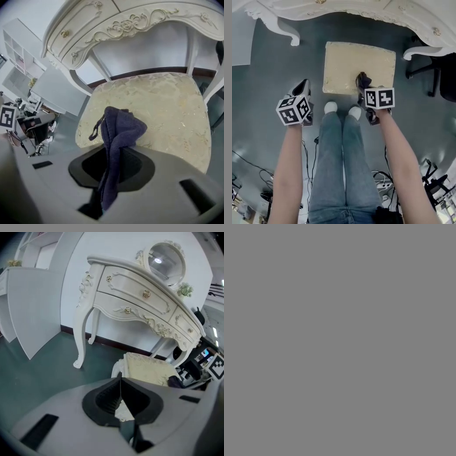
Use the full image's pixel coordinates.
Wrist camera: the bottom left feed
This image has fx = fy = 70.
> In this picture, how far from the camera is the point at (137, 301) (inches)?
9.4 in
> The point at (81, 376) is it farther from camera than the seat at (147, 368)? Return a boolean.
True
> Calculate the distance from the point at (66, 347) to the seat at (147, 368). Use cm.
82.2 cm
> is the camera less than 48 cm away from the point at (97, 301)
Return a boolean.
True
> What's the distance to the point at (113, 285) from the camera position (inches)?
8.2 in
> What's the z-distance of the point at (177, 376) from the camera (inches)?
9.2 in
